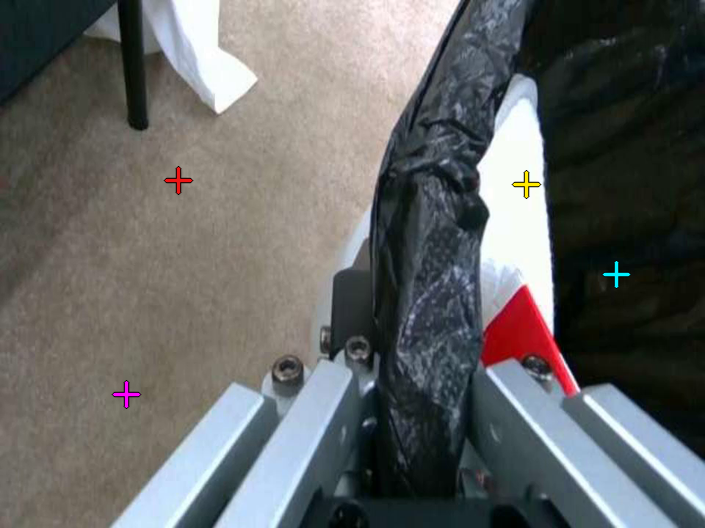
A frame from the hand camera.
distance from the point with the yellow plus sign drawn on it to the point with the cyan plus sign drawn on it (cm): 9
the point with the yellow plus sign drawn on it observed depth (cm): 15
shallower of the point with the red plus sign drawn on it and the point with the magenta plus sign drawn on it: point with the magenta plus sign drawn on it
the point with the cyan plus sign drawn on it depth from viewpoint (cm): 20
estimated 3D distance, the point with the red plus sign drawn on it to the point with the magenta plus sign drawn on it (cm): 22
